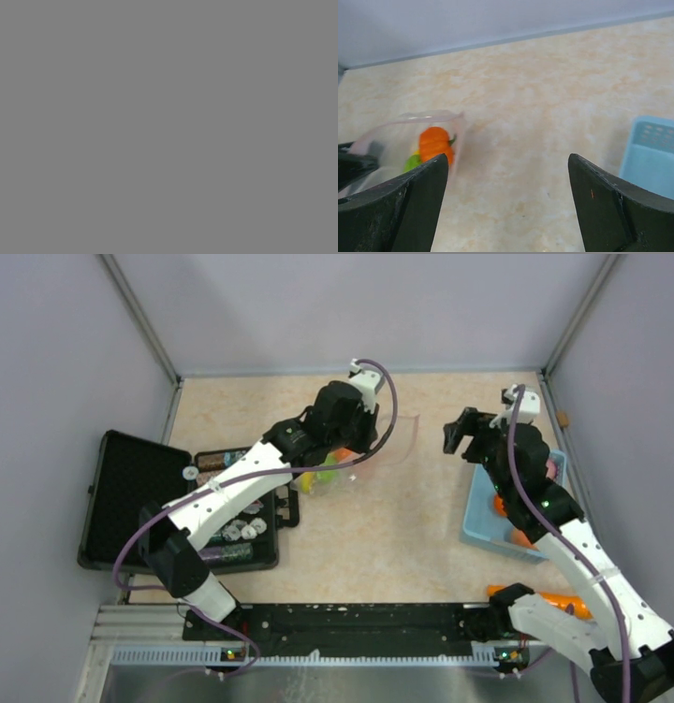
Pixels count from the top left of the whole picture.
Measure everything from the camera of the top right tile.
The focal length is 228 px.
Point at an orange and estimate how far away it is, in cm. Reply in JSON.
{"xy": [434, 143], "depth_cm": 41.1}
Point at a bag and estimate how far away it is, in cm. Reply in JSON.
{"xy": [396, 131], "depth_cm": 59.4}
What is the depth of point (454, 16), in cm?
59.6
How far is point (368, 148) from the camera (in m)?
0.556
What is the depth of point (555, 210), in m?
0.401
